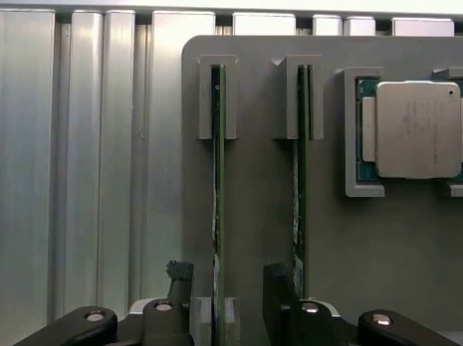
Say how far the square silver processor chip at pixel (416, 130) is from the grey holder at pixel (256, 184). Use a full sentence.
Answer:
A straight line from the square silver processor chip at pixel (416, 130) to the grey holder at pixel (256, 184) would be 75 millimeters long.
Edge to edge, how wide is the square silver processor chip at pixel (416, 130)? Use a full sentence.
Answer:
The width across the square silver processor chip at pixel (416, 130) works out to 38 millimeters.
